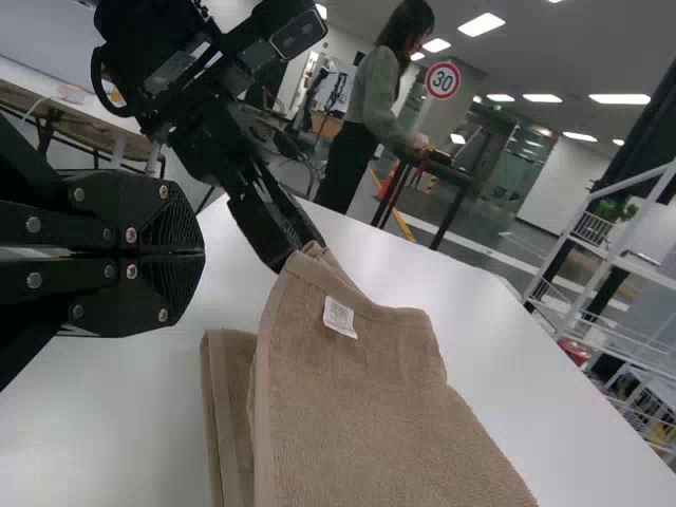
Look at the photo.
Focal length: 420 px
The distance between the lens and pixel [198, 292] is 39.7 centimeters.
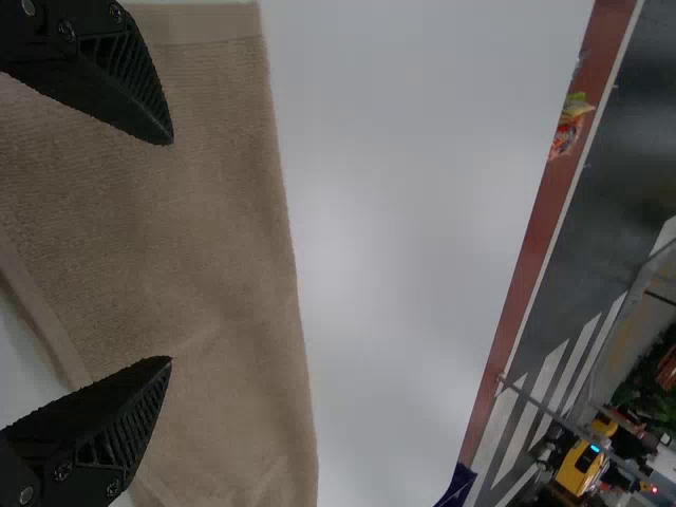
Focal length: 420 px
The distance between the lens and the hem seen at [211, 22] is 21.9 centimeters.
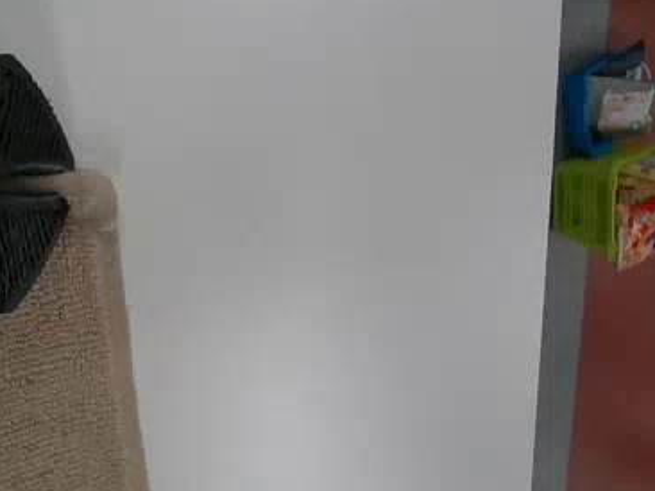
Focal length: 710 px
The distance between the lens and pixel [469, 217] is 33.8 centimeters.
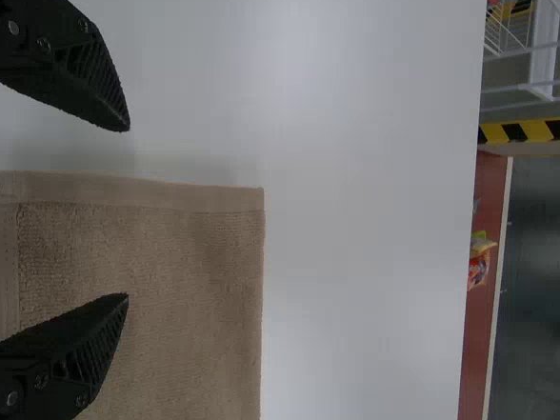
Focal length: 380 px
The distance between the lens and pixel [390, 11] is 37.0 centimeters.
